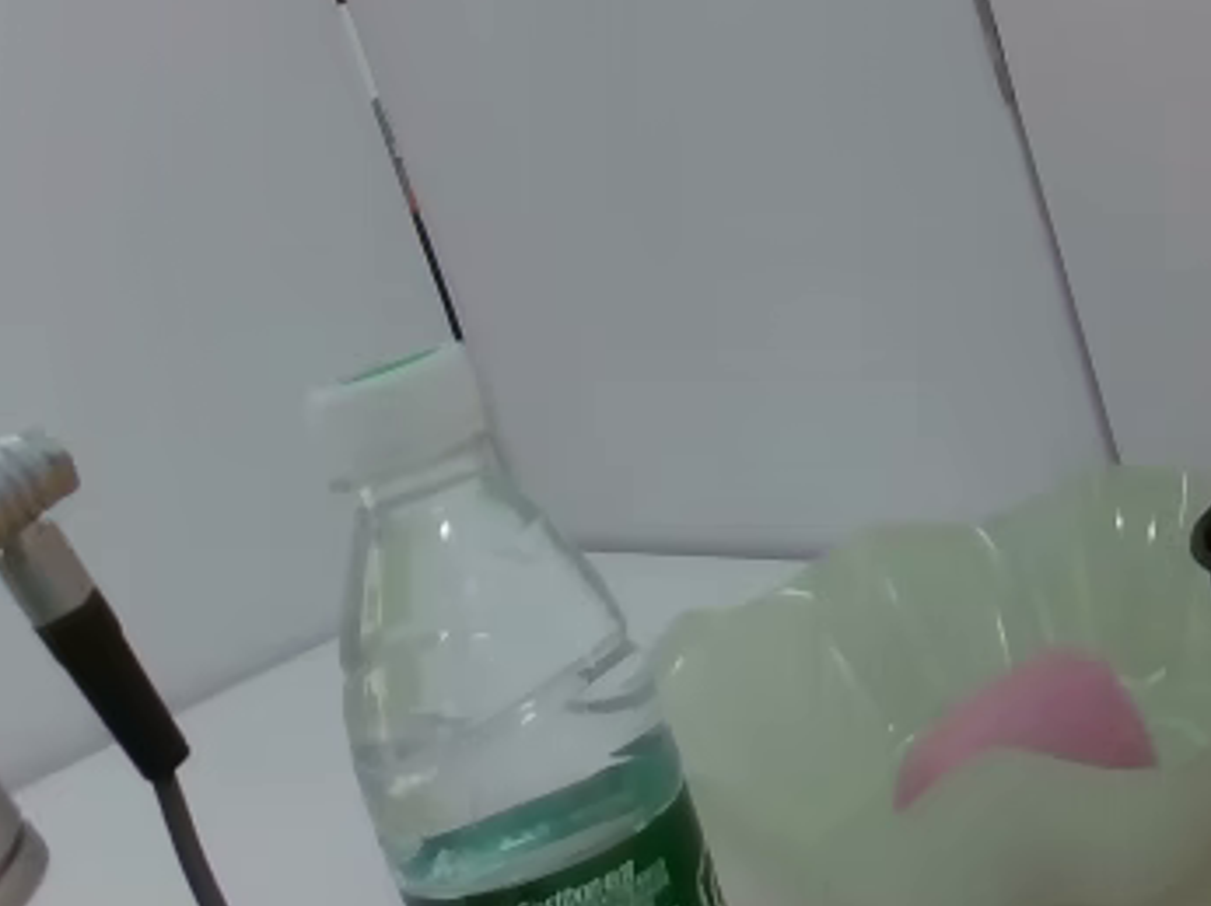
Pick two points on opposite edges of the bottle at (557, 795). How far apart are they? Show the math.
Physical span ≈ 5.7 cm
Edges: (387, 852), (676, 756)
Apparent span = √((676 − 387)² + (852 − 756)²) = 305 px
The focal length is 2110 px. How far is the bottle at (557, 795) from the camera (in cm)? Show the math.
Depth = focal length × physical span / apparent span = 2110 × 5.7 / 305 = 39.4 cm
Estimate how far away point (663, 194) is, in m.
0.843
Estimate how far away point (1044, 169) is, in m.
0.678
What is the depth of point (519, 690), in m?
0.395
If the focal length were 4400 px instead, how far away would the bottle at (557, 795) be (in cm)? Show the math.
Depth = focal length × physical span / apparent span = 4400 × 5.7 / 305 = 82.2 cm
